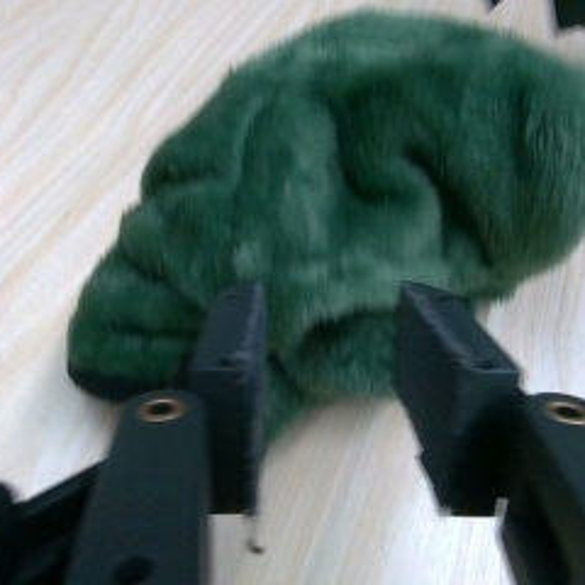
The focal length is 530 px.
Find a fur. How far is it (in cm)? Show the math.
Pixel: (354, 208)
Edges: (97, 396), (543, 51)
Apparent size = √((543 − 97)² + (396 − 51)²) = 564 px
Actual size ≈ 16.0 cm
Depth = focal length × actual size ÷ apparent size = 530 × 16.0 ÷ 564 = 15.0 cm
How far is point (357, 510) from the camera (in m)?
0.162
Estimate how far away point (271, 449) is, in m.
0.171
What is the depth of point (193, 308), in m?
0.149
